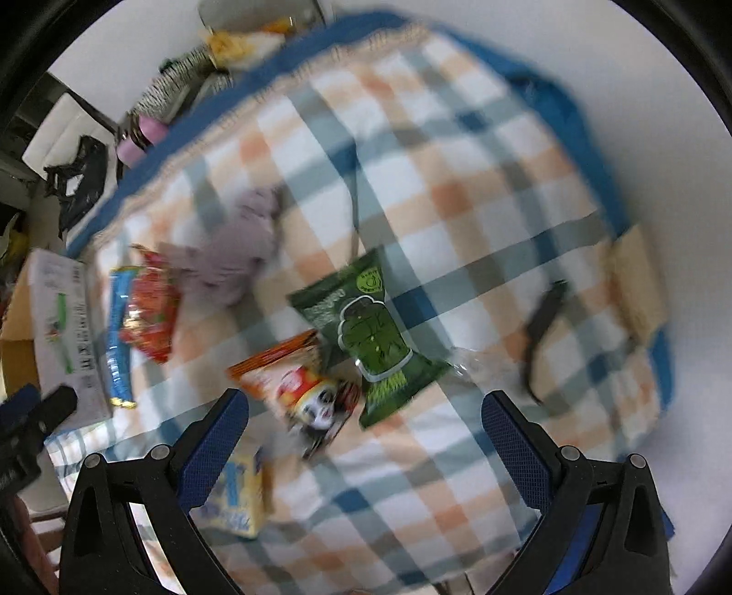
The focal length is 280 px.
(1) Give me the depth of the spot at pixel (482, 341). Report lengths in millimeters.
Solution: 272mm
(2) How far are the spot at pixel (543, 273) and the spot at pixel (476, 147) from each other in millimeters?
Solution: 160mm
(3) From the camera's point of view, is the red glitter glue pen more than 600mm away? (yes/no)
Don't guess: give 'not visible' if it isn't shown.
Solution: not visible
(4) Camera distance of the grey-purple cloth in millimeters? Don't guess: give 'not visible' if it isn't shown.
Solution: 274mm
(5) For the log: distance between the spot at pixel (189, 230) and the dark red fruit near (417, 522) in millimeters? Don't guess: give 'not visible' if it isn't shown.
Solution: not visible
